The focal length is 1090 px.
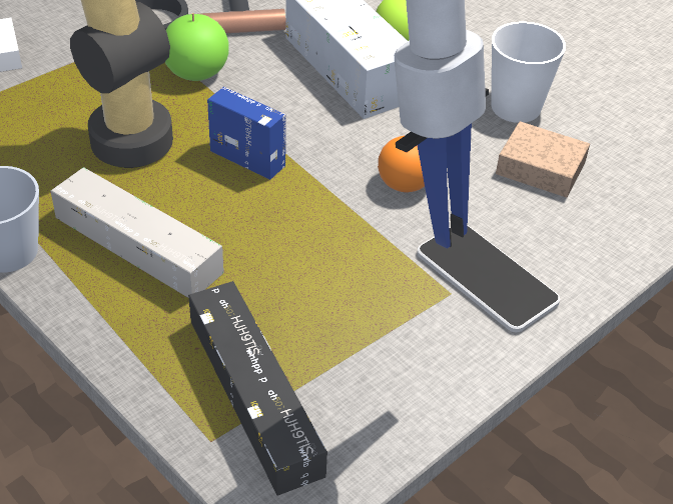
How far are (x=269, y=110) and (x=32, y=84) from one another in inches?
12.92

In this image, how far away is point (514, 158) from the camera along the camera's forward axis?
118.6 centimetres

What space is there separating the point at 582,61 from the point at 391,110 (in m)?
0.266

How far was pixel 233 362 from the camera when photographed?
95.9 cm

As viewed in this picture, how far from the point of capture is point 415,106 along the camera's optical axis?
809 mm

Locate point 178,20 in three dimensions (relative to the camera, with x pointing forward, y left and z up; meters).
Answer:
(1.278, 0.185, 0.273)

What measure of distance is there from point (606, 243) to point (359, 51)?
35.3 centimetres

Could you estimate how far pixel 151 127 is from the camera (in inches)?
46.96

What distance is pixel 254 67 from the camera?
133.7cm

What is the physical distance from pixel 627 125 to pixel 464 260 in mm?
317

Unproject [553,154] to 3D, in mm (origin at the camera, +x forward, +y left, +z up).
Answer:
(1193, -236, 106)

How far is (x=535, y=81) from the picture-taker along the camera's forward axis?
48.27 inches

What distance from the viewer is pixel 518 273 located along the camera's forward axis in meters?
1.094

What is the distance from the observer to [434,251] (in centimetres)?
111.1

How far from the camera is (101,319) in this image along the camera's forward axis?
104.1 centimetres

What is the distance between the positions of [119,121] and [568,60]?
568 mm

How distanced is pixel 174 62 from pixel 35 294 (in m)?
0.355

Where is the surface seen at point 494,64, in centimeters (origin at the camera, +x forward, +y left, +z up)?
(124.0, -17.8, 21.3)
